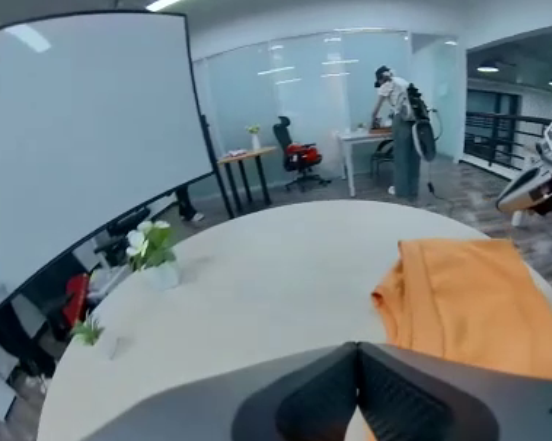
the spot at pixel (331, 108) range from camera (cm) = 325
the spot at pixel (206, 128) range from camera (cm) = 121
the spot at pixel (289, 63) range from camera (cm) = 310
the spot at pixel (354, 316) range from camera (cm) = 28
